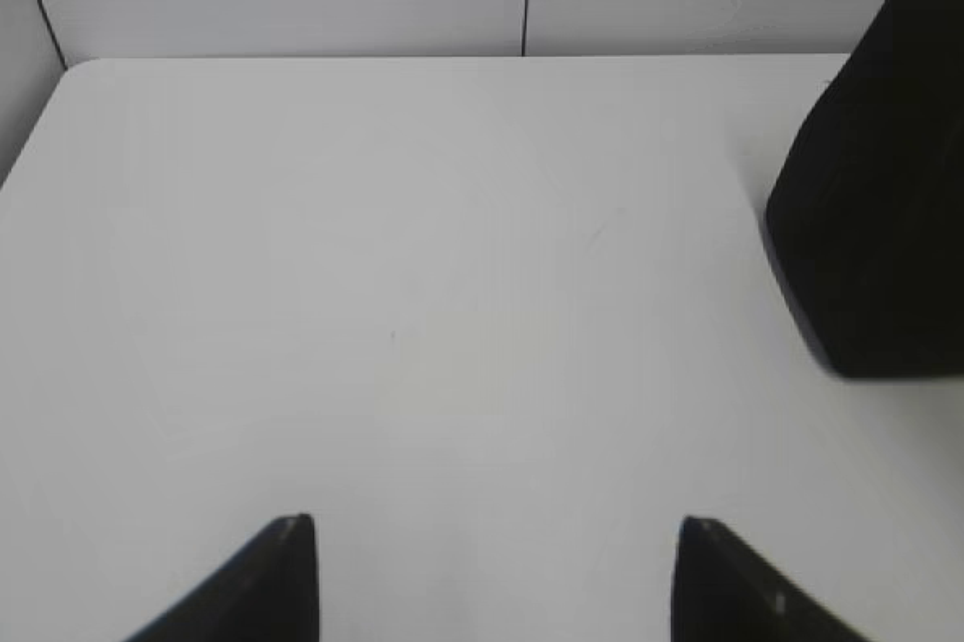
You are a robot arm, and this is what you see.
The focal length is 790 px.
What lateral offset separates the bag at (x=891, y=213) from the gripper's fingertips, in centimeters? right by 19.9 centimeters
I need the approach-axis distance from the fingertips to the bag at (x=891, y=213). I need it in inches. 11.8 inches
